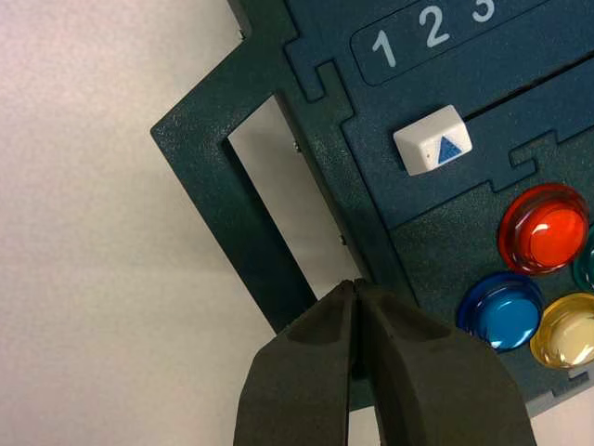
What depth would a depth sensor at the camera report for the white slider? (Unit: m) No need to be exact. Approx. 0.11 m
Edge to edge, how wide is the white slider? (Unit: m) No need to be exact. Approx. 0.02 m
